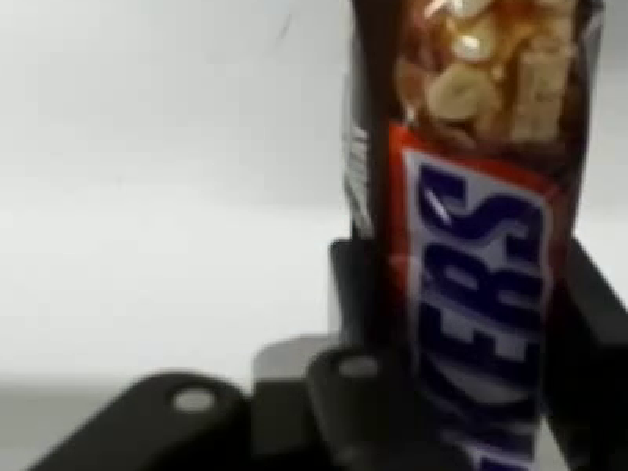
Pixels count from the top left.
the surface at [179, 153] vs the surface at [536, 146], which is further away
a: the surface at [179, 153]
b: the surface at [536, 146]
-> a: the surface at [179, 153]
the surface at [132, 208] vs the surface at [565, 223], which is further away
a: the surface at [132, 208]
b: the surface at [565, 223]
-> a: the surface at [132, 208]
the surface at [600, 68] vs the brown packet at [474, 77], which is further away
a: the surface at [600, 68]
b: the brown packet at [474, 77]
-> a: the surface at [600, 68]
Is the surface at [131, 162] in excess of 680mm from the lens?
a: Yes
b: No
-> b: No
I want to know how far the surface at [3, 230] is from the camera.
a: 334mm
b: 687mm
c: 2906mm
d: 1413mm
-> a: 334mm
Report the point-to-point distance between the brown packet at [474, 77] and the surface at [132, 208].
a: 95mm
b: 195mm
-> b: 195mm
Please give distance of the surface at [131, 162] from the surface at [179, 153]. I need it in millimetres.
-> 15mm.
